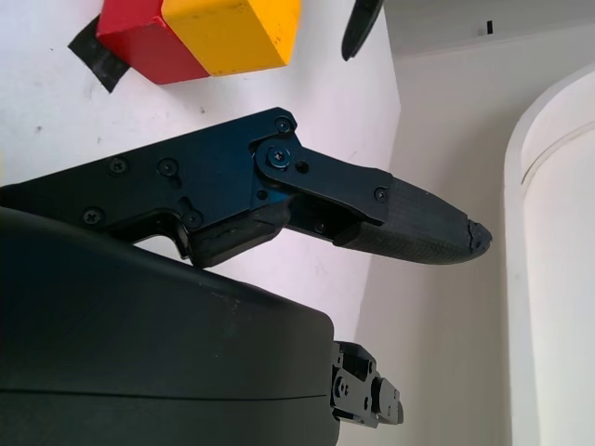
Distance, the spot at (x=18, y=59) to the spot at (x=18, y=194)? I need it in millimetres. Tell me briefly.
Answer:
The distance of the spot at (x=18, y=59) from the spot at (x=18, y=194) is about 142 mm.
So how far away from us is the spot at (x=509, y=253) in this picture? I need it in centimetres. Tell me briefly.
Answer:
The range from the camera to the spot at (x=509, y=253) is 47.0 cm.
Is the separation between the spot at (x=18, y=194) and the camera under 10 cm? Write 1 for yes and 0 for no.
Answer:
1
